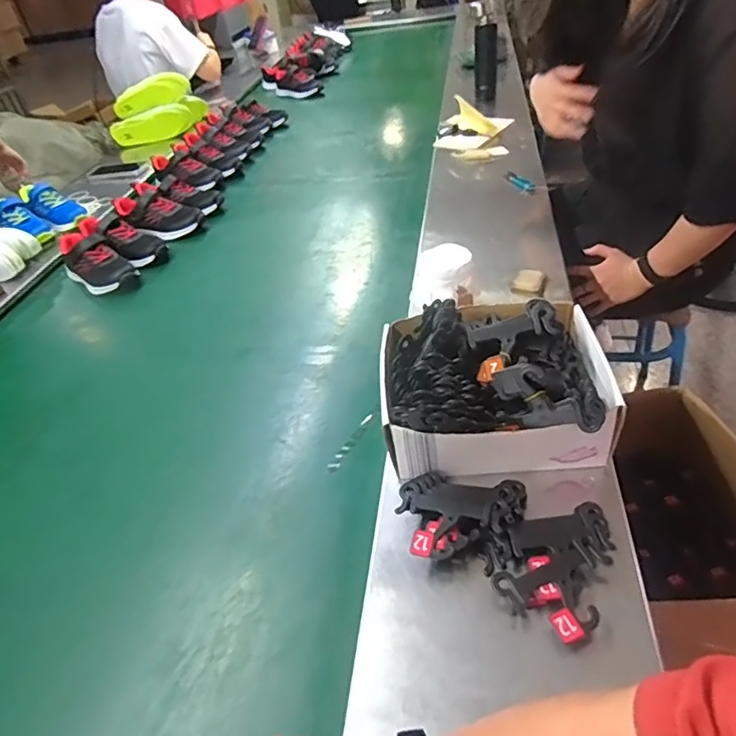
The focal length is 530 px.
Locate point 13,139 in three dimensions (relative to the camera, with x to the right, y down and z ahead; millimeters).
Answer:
(-1537, -992, 2281)

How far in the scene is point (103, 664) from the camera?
552 mm

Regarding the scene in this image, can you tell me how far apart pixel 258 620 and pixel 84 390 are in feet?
1.507

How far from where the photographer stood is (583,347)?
584 mm

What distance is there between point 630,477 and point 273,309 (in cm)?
78.1

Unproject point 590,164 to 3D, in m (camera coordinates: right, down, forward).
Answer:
(0.447, -0.409, 1.057)

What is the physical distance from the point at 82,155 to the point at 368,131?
5.001ft

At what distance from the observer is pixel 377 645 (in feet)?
1.498

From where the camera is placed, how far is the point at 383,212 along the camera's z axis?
113.4cm

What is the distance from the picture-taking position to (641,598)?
44.4 centimetres

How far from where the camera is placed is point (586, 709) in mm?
284

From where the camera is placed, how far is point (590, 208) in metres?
1.125

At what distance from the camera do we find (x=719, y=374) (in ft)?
5.123

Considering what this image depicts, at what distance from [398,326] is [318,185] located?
2.543 ft

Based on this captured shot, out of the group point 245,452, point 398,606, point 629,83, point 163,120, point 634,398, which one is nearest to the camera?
point 398,606

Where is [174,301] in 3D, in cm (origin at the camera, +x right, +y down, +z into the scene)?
(-35.8, -12.3, 97.5)

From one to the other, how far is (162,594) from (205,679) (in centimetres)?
13.5

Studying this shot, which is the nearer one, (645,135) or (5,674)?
(5,674)

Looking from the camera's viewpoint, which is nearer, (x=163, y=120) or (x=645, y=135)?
(x=645, y=135)

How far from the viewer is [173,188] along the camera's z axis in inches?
48.11

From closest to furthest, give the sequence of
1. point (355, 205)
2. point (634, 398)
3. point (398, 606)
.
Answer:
point (398, 606) < point (634, 398) < point (355, 205)

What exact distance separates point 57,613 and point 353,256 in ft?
2.357
